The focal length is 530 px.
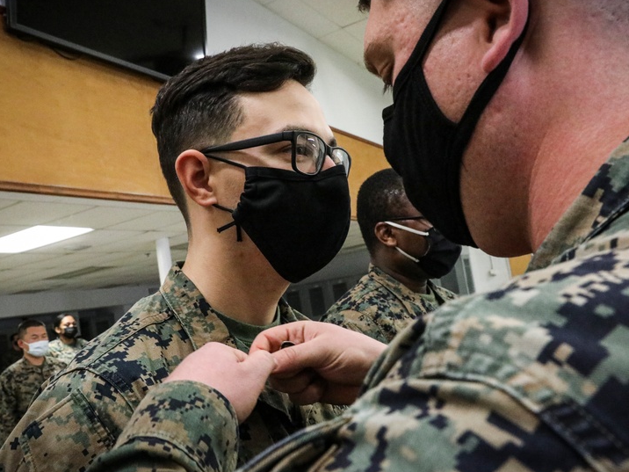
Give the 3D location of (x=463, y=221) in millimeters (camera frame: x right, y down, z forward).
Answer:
(256, -24, 906)

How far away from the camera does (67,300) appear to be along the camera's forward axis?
1236 centimetres

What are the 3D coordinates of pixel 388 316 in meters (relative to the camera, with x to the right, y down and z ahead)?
(0.35, 0.39, 2.51)

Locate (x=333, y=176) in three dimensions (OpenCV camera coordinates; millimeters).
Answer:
(55, -173, 1529)

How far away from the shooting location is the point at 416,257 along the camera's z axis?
9.00 feet

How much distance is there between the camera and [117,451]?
2.48 feet

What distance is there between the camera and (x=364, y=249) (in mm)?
9922

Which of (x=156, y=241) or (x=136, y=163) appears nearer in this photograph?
(x=136, y=163)

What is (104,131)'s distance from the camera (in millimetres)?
3636

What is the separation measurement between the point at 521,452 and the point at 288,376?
29.7 inches

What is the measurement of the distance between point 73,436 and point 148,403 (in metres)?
0.29

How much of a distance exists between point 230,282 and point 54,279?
29.7 ft

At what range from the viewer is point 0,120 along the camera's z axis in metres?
3.05

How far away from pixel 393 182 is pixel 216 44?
2.58 m

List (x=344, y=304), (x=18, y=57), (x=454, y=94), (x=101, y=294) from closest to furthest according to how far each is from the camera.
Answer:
(x=454, y=94) < (x=344, y=304) < (x=18, y=57) < (x=101, y=294)

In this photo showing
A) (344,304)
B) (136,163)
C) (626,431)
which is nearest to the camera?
(626,431)

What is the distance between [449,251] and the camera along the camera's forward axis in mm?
2754

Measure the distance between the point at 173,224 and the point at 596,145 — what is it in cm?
497

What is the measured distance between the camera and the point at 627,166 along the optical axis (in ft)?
1.84

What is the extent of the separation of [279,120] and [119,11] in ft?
9.49

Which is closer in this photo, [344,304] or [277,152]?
[277,152]

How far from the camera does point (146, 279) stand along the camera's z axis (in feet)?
38.7

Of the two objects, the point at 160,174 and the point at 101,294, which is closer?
the point at 160,174
